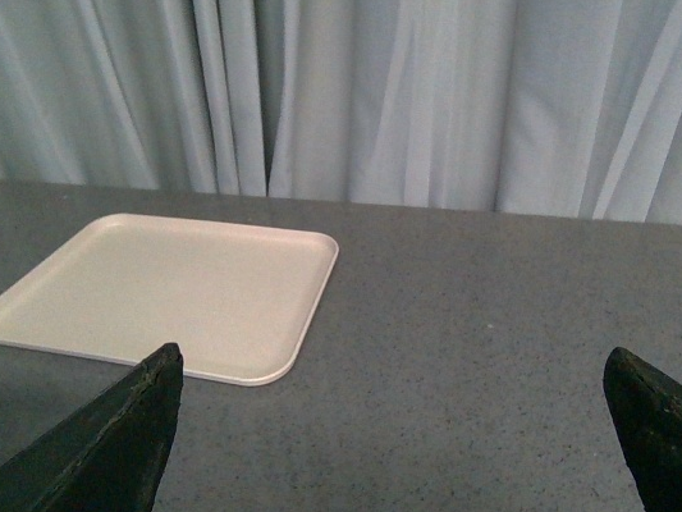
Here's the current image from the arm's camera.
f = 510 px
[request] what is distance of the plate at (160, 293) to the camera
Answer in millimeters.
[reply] About 528 mm.
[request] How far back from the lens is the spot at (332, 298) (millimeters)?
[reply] About 512 mm.
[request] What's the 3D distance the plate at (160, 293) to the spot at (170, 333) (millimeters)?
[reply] About 68 mm.
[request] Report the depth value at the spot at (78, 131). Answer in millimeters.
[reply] About 726 mm.
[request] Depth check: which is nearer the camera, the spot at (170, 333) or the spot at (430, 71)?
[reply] The spot at (170, 333).
